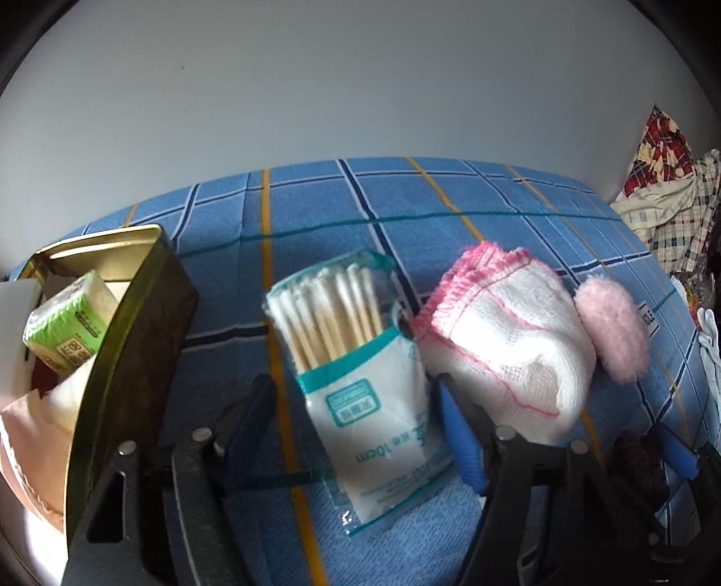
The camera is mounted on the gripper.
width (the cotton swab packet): 1.8 inches
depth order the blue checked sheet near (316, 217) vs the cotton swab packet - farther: the blue checked sheet
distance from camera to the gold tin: 3.6 inches
